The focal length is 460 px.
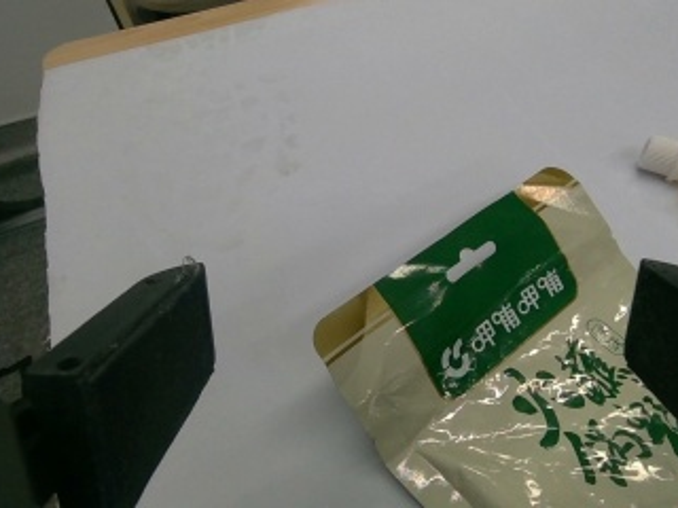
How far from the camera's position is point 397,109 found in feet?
0.903

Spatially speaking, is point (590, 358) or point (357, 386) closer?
point (357, 386)

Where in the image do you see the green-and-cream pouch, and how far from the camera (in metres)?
[515, 382], 0.163 metres

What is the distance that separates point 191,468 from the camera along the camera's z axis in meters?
0.157

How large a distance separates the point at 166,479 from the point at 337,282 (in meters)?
0.095

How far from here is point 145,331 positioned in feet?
0.240

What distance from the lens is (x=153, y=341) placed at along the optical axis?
75 millimetres

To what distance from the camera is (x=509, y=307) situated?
0.166m

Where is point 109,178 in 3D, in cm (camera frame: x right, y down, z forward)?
(-12.4, -4.1, 25.7)

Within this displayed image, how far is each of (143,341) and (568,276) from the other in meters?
0.158

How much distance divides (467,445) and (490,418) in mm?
13

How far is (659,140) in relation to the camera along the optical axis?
214 mm

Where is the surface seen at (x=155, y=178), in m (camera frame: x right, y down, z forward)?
(-0.098, -0.040, 0.254)

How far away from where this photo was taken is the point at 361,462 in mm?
153

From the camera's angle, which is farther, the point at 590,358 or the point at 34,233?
the point at 34,233

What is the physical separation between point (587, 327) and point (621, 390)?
0.027 m

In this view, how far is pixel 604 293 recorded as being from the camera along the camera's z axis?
182 millimetres

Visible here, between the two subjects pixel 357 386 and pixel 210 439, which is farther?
pixel 210 439
